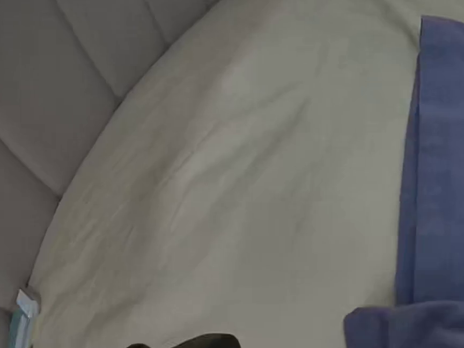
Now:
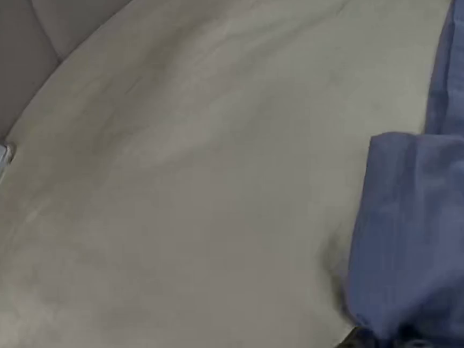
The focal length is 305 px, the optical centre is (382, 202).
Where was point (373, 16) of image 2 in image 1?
[333, 123]
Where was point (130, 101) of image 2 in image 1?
[125, 263]
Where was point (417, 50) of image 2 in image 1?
[382, 163]
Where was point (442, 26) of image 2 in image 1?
[408, 116]
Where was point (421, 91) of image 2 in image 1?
[388, 225]
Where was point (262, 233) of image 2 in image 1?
out of view
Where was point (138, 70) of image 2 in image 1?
[125, 222]
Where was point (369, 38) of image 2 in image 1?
[330, 158]
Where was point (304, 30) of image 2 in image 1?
[265, 159]
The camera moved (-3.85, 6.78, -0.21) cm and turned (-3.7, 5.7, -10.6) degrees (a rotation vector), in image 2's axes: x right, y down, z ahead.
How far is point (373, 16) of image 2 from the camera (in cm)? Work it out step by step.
Match in image 1: (333, 123)
Lens distortion: too large to triangulate
Depth by eye ≈ 21.6 cm
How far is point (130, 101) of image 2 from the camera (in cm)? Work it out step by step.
Match in image 1: (125, 263)
Lens distortion: too large to triangulate
Depth by eye ≈ 15.8 cm
